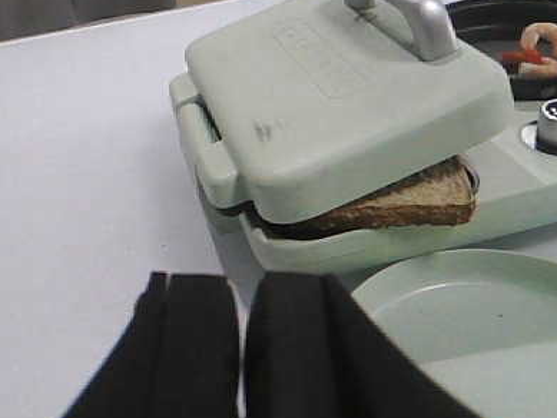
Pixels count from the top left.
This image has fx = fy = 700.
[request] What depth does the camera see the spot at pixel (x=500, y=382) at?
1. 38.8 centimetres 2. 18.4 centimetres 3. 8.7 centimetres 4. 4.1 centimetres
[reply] 1
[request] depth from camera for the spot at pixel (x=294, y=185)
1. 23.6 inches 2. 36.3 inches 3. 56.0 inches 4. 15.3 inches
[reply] 4
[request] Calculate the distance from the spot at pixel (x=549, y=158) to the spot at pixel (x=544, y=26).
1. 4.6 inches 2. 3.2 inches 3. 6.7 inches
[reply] 3
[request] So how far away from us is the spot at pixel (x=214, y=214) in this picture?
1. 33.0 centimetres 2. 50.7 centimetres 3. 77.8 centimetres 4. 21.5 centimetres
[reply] 2
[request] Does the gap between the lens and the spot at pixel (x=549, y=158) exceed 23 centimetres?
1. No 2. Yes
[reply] 2
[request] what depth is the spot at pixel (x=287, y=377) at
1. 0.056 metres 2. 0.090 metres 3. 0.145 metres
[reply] 2
